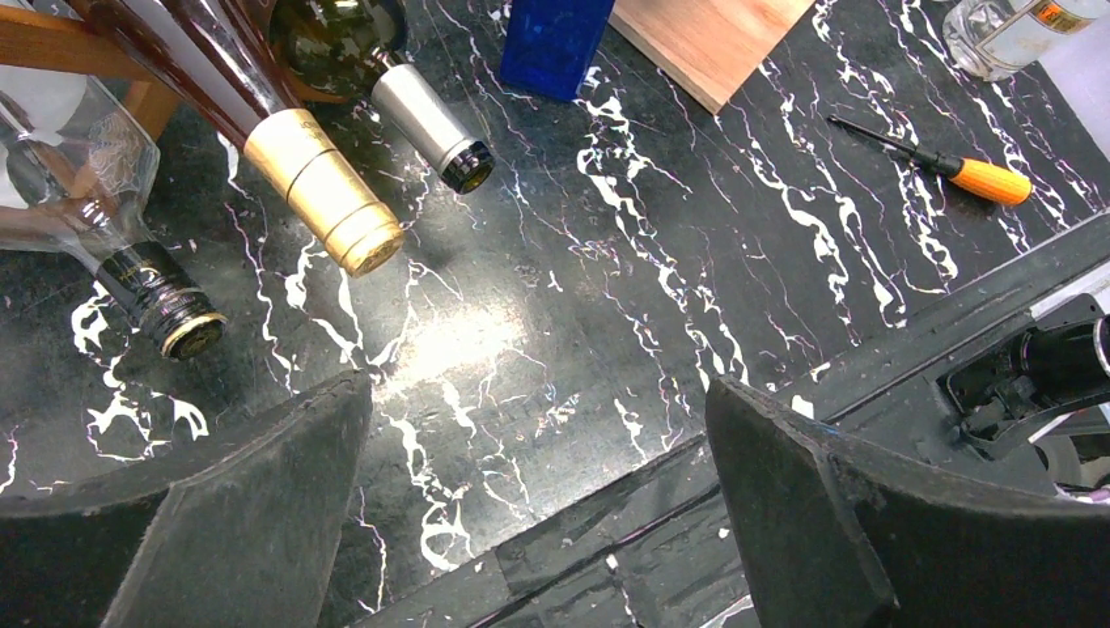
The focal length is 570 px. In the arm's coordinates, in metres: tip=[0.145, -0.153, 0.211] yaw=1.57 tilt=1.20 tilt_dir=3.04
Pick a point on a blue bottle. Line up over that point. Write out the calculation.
Blue bottle: pixel (556, 26)
Where the gripper would land: (455, 450)
Offset right in the image ≈ 0.042 m
Offset up in the image ≈ 0.255 m
Image right, in the arm's axes = (cos(yaw), sin(yaw)) = (cos(1.57), sin(1.57)) = (0.001, 1.000)
Image up, in the arm's axes = (-sin(yaw), cos(yaw)) = (-1.000, 0.001)
Move = offset right × image right + offset up × image up = 0.042 × (0.001, 1.000) + 0.255 × (-1.000, 0.001) = (-0.255, 0.042) m
Goal = tip + move = (0.145, -0.153) + (-0.255, 0.042) = (-0.110, -0.111) m
Length of the move = √((-0.255)² + 0.042²) = 0.258 m
Already lined up (within 0.02 m)? 0.258 ≥ 0.02, so no
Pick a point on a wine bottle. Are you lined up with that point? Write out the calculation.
Wine bottle: pixel (337, 38)
Where the gripper would land: (455, 450)
Offset right in the image ≈ -0.080 m
Offset up in the image ≈ 0.195 m
Image right, in the arm's axes = (cos(yaw), sin(yaw)) = (cos(1.57), sin(1.57)) = (0.001, 1.000)
Image up, in the arm's axes = (-sin(yaw), cos(yaw)) = (-1.000, 0.001)
Move = offset right × image right + offset up × image up = -0.080 × (0.001, 1.000) + 0.195 × (-1.000, 0.001) = (-0.195, -0.080) m
Goal = tip + move = (0.145, -0.153) + (-0.195, -0.080) = (-0.050, -0.233) m
Length of the move = √((-0.195)² + (-0.080)²) = 0.211 m
Lined up (within 0.02 m)? 0.211 ≥ 0.02, so no
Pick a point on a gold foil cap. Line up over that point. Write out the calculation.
Gold foil cap: pixel (291, 151)
Where the gripper would land: (455, 450)
Offset right in the image ≈ -0.081 m
Offset up in the image ≈ 0.094 m
Image right, in the arm's axes = (cos(yaw), sin(yaw)) = (cos(1.57), sin(1.57)) = (0.001, 1.000)
Image up, in the arm's axes = (-sin(yaw), cos(yaw)) = (-1.000, 0.001)
Move = offset right × image right + offset up × image up = -0.081 × (0.001, 1.000) + 0.094 × (-1.000, 0.001) = (-0.094, -0.081) m
Goal = tip + move = (0.145, -0.153) + (-0.094, -0.081) = (0.051, -0.234) m
Length of the move = √((-0.094)² + (-0.081)²) = 0.124 m
Already lined up (within 0.02 m)? 0.124 ≥ 0.02, so no
